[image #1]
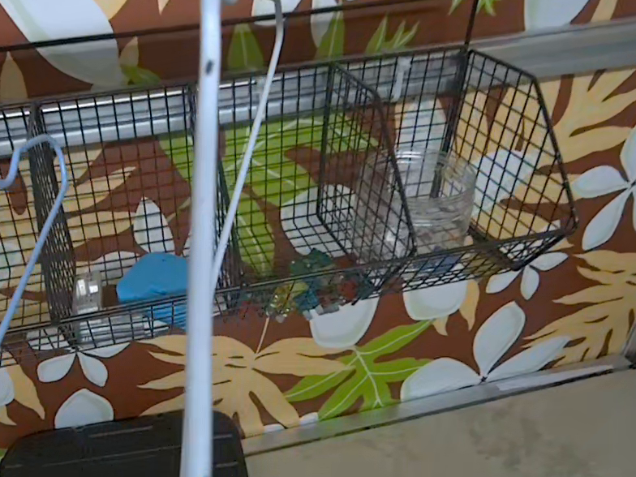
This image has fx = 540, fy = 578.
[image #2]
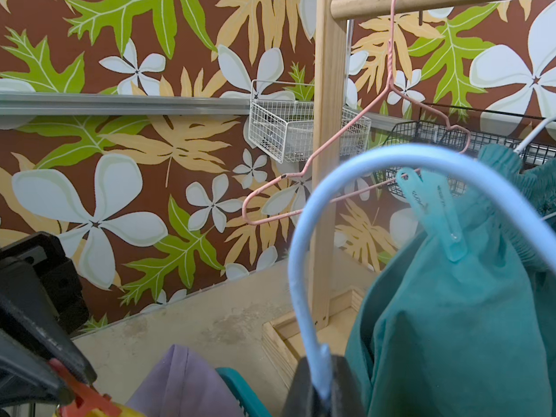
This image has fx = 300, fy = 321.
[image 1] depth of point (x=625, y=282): 76.6 cm
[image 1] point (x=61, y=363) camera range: 50.1 cm
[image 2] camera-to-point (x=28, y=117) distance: 53.1 cm
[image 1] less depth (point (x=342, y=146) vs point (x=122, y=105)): Point (x=122, y=105)
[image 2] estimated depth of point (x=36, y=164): 55.8 cm
